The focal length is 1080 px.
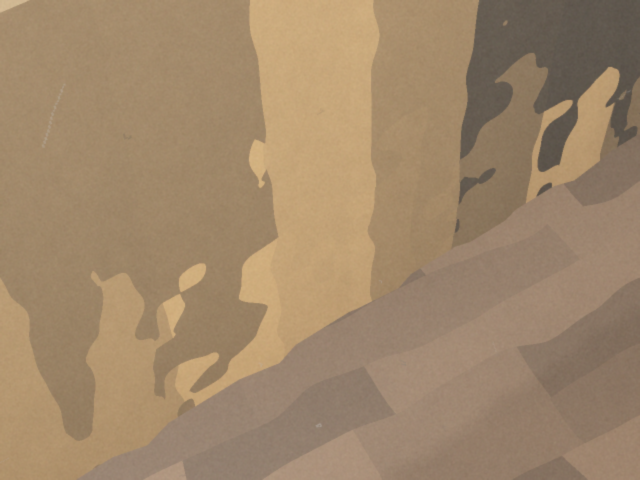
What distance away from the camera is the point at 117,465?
41.9 centimetres

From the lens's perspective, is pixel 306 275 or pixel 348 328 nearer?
pixel 306 275

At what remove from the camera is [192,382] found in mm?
355

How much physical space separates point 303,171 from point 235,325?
0.061 meters

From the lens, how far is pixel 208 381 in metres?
0.360

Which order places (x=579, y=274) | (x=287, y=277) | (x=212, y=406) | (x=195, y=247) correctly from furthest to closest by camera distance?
(x=579, y=274), (x=212, y=406), (x=287, y=277), (x=195, y=247)

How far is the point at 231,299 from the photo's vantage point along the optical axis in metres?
0.338

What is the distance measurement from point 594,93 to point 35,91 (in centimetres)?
22.5

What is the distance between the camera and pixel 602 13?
0.362 meters

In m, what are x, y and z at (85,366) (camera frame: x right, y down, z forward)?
(-0.068, 0.037, 0.314)

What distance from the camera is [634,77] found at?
407 mm

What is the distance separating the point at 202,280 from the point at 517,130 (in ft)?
0.418

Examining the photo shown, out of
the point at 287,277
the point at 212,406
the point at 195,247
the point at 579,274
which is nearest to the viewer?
the point at 195,247

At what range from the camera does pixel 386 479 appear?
415mm

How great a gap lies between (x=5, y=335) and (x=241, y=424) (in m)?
0.162

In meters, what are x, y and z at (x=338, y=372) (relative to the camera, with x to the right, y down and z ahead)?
(0.008, 0.054, 0.444)

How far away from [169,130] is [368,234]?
4.24 inches

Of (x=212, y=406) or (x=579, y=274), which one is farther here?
(x=579, y=274)

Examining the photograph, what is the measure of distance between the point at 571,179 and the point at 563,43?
79 millimetres

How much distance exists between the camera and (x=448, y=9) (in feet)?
1.017

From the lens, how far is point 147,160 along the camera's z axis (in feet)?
0.899

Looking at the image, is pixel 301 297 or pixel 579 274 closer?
pixel 301 297

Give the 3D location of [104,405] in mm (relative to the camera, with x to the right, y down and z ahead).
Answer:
(-66, 51, 332)
